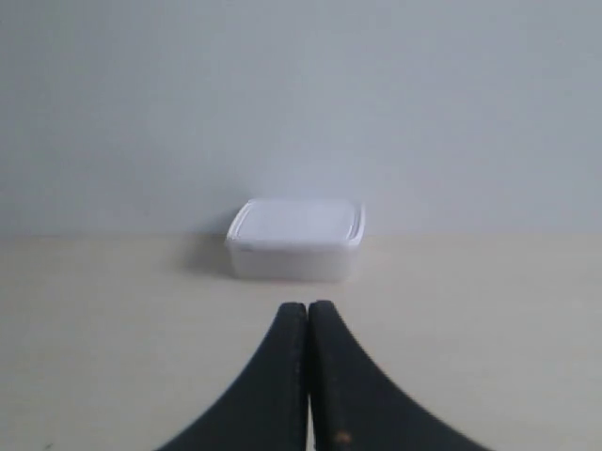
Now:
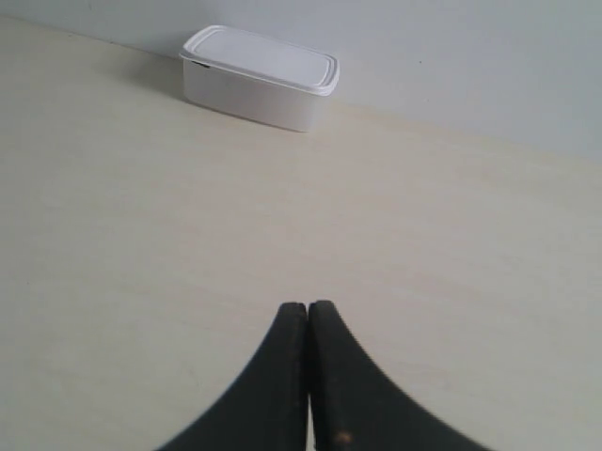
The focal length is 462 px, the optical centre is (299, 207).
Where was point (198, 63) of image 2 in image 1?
[243, 249]
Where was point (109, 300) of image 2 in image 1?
out of view
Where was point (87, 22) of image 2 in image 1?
[144, 224]
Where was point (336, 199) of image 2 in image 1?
[387, 347]
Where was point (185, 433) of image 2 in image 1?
on the gripper
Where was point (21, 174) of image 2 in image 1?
[112, 392]
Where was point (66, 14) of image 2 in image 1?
[127, 223]
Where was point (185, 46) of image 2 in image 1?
[229, 232]
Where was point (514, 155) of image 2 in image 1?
[551, 251]
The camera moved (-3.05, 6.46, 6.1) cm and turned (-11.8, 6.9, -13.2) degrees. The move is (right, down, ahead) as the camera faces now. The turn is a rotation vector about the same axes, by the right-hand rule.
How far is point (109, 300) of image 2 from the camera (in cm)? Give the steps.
In image 1: out of view, so can't triangulate
Estimated depth ~ 32.5 cm
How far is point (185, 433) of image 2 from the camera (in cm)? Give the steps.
In image 1: it moves with the camera, so can't triangulate
Estimated depth ~ 6.5 cm
